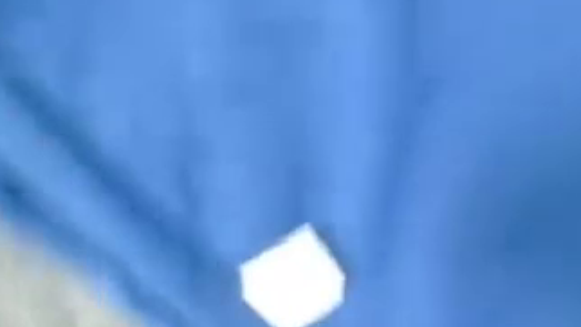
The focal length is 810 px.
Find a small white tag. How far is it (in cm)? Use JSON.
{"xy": [293, 279], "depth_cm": 17.3}
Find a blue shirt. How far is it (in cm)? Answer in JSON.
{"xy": [414, 89], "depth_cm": 15.9}
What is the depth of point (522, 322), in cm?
17.6
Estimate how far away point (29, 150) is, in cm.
16.2
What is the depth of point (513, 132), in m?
0.162
